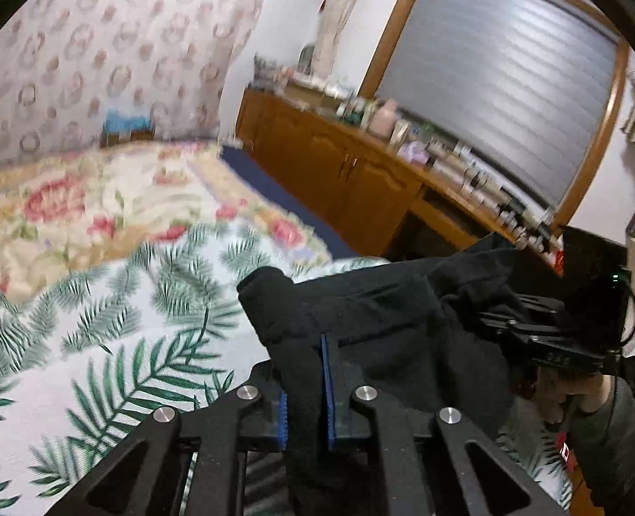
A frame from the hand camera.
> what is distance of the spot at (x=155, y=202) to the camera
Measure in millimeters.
About 686 millimeters.
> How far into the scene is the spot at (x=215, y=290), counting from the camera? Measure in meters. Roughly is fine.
Estimated at 0.48 meters.
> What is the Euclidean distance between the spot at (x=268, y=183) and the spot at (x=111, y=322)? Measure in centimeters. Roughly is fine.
roughly 79 centimeters
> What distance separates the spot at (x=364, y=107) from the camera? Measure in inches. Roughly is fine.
It's 60 inches away.
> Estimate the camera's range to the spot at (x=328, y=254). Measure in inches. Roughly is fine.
30 inches, roughly.
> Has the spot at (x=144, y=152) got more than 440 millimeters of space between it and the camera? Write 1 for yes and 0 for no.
1
